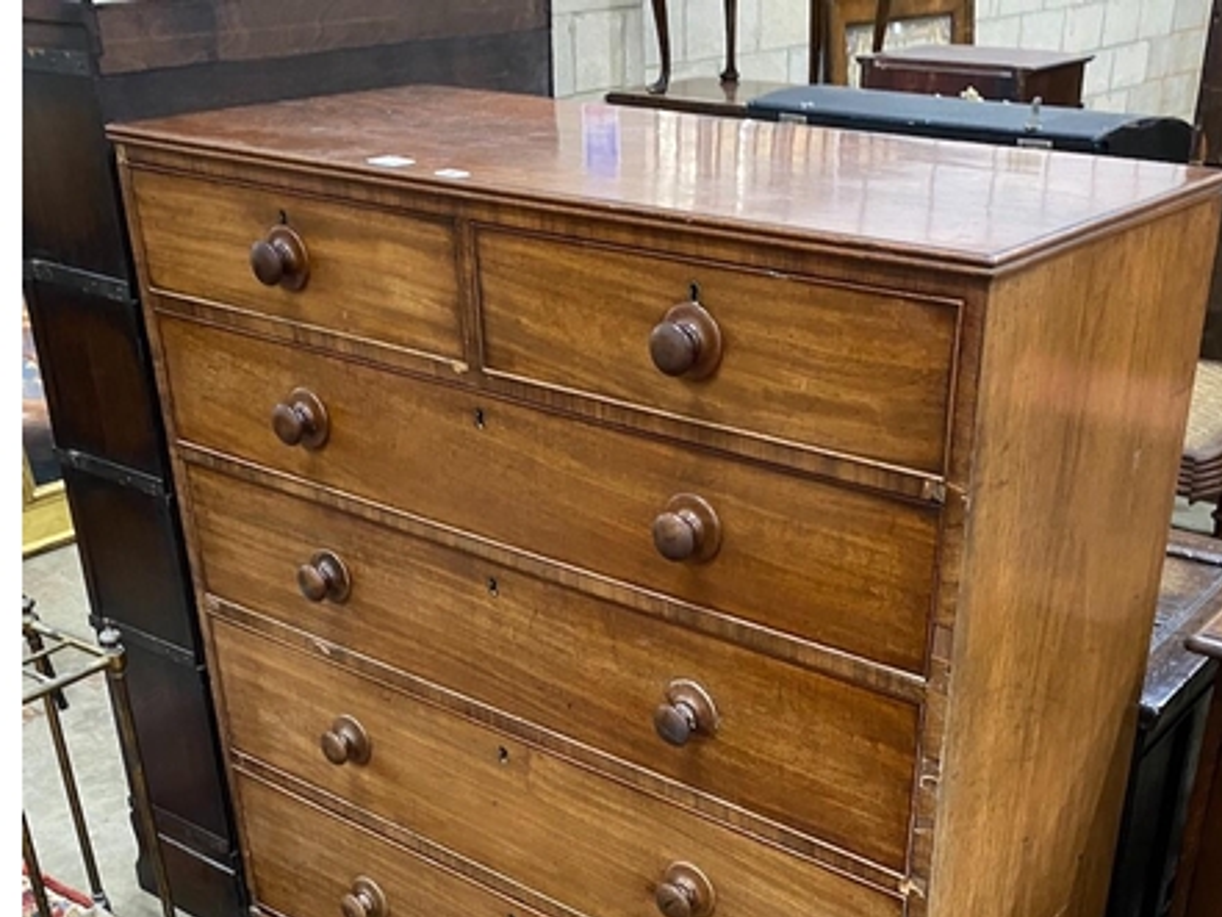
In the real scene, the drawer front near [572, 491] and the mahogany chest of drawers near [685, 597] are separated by 0.6 feet, point to point.
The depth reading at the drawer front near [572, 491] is 7.5 feet.
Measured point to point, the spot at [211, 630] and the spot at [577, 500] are 2.3 feet apart.
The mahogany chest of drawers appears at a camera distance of 7.3 feet.
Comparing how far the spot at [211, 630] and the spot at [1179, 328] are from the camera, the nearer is the spot at [1179, 328].
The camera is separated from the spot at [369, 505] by 8.2 feet.
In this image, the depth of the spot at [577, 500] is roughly 7.5 feet.
